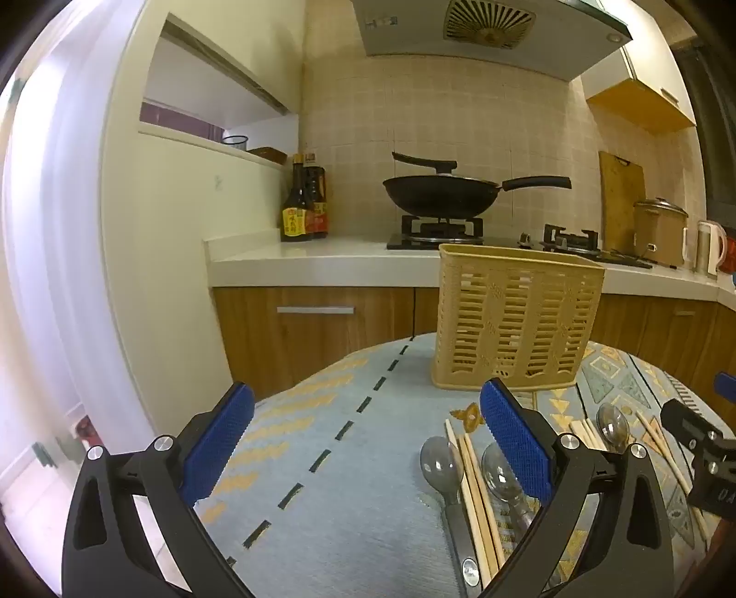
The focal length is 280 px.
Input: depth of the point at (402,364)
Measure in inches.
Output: Close to 13.5 inches.
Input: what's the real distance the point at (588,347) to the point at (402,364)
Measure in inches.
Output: Roughly 12.3 inches.
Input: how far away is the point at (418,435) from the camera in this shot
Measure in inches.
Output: Around 8.9 inches.
